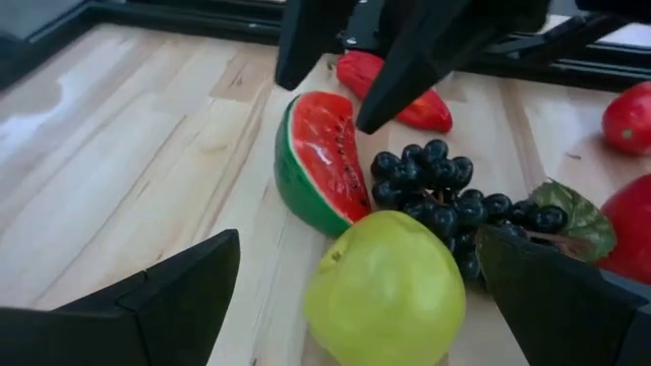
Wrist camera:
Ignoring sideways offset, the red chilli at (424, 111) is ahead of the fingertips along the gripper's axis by 19 cm.
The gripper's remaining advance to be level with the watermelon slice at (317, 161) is 12 cm.
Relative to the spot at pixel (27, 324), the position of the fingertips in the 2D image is higher.
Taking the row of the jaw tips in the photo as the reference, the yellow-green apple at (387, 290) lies below it.
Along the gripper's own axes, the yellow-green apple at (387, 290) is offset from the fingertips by 1 cm right, 3 cm down and 1 cm forward.
